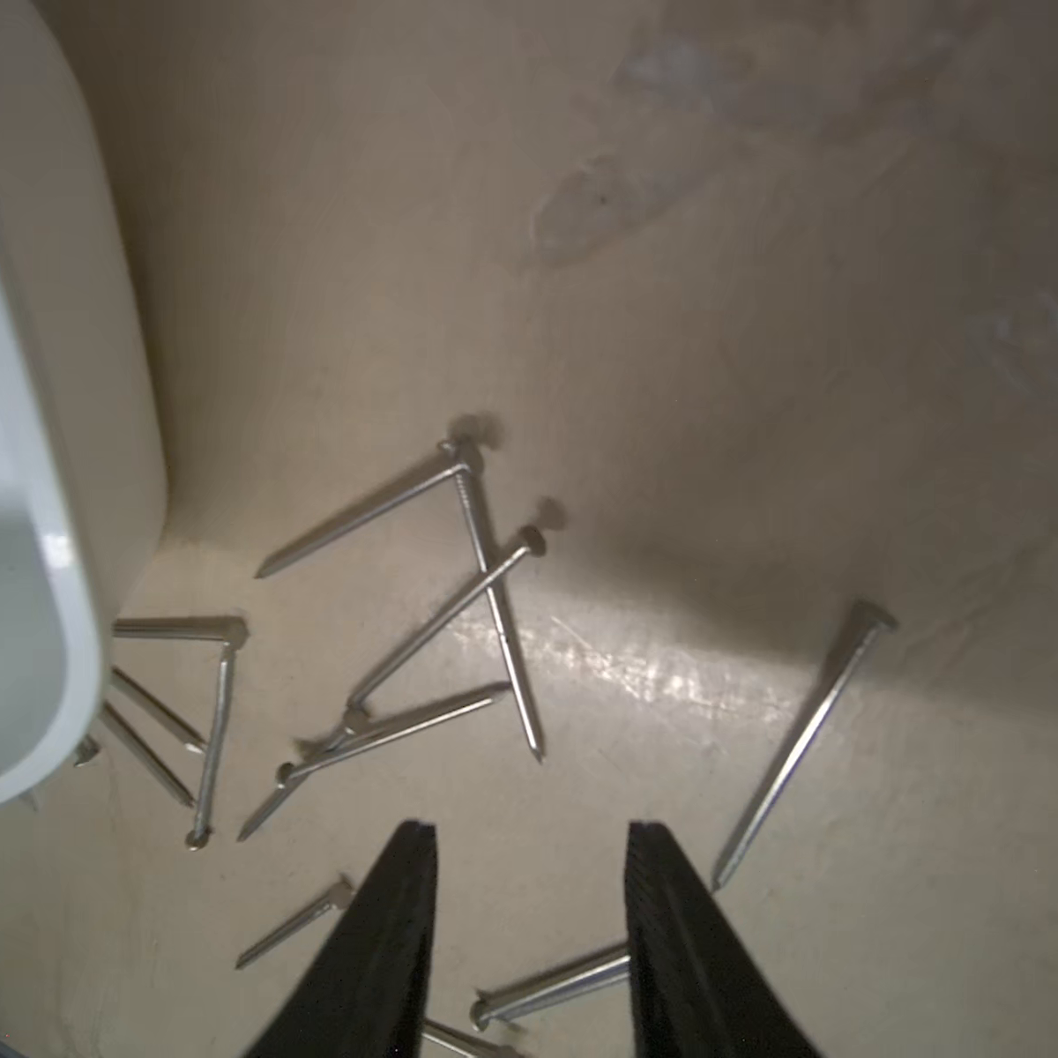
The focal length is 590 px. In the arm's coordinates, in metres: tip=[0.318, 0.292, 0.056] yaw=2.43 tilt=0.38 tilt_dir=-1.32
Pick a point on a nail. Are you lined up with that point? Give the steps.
Nail: pixel (867, 622)
Spot straight below the gripper: (593, 714)
Offset right in the picture: about 0.052 m
Offset up in the picture: about 0.029 m
Picture right, in the arm's axes = (cos(yaw), sin(yaw)) = (cos(2.43), sin(2.43)) = (-0.757, 0.653)
Picture up, in the arm's axes = (-sin(yaw), cos(yaw)) = (-0.653, -0.757)
Move = offset right * picture right + offset up * picture up = 0.052 * (-0.757, 0.653) + 0.029 * (-0.653, -0.757) = (-0.058, 0.012) m
Goal = tip + move = (0.318, 0.292) + (-0.058, 0.012) = (0.260, 0.304) m
Length of the move = sqrt((-0.058)^2 + 0.012^2) = 0.059 m
Lined up (within 0.02 m)? 0.059 >= 0.02, so no
